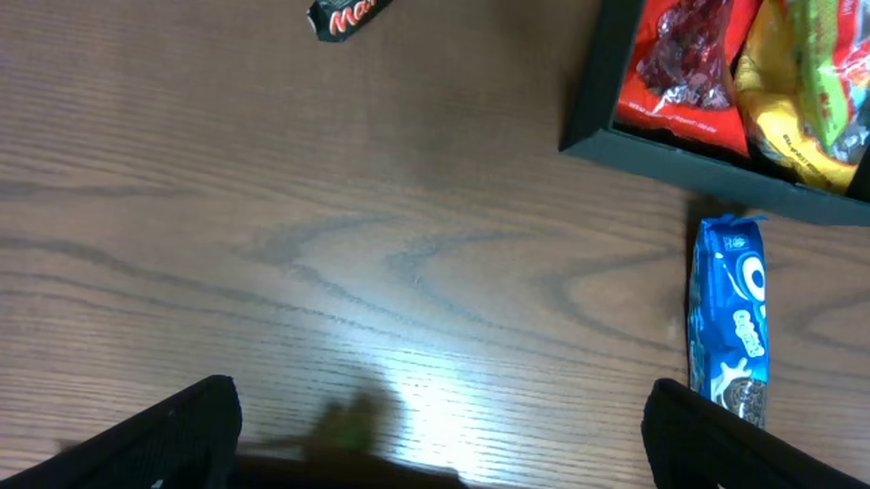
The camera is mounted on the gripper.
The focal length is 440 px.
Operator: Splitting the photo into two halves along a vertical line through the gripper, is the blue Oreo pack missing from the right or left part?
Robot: Left.
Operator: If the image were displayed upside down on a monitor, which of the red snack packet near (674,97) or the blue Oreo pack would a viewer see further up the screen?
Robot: The blue Oreo pack.
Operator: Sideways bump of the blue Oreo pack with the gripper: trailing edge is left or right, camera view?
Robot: Left.
